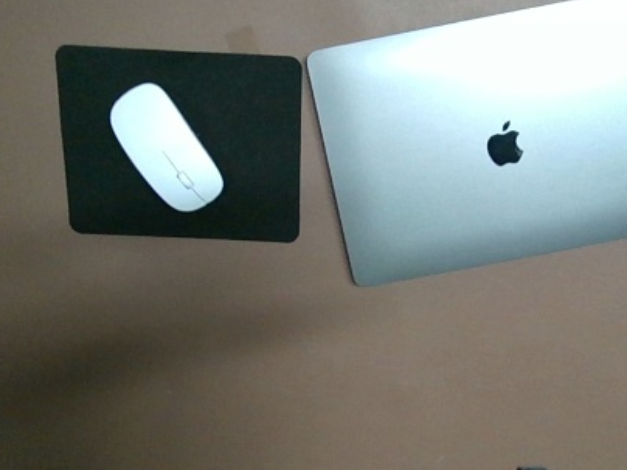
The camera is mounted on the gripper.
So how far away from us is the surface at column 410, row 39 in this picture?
50.0 cm
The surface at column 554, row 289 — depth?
54.4 cm
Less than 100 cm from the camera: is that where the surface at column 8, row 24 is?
yes
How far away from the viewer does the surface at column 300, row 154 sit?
53.5 cm
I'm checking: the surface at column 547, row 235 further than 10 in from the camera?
yes
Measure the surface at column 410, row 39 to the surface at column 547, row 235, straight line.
21.1 cm
